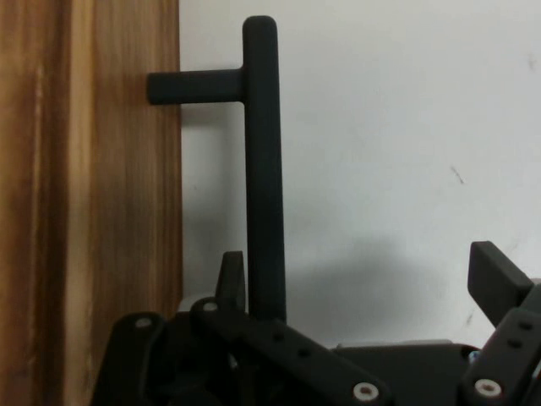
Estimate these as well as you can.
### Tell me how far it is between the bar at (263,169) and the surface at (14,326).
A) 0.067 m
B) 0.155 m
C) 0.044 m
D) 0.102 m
D)

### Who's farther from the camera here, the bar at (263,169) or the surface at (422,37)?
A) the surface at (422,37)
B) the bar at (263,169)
A)

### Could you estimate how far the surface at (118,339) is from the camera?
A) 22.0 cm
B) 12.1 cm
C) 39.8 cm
B)

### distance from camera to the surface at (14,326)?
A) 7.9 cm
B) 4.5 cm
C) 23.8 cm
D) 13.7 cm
D)

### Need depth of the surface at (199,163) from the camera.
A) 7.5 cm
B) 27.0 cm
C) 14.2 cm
B)

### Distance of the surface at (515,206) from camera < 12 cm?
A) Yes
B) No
B)

